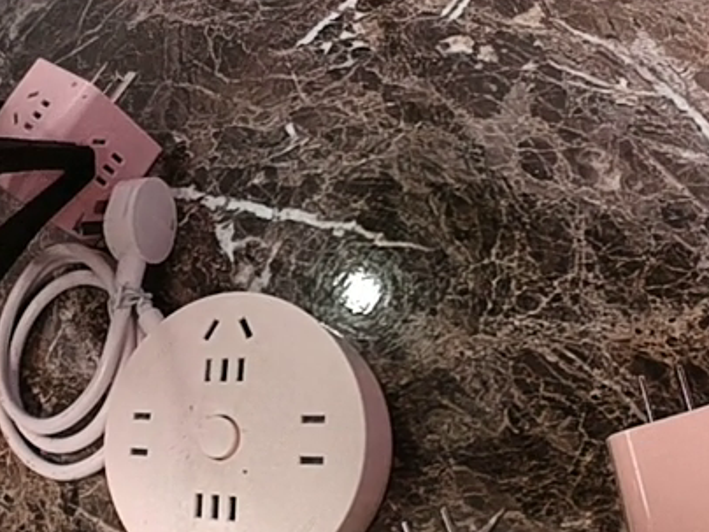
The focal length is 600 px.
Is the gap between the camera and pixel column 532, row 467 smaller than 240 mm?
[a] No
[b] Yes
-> [b] Yes
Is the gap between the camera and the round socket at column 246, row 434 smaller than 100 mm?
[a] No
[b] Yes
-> [a] No
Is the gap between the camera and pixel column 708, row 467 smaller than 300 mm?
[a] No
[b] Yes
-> [b] Yes
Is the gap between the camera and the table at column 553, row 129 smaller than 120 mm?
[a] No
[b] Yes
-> [a] No
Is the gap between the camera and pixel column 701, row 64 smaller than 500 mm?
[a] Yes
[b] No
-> [a] Yes
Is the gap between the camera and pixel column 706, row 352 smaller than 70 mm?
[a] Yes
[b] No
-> [b] No
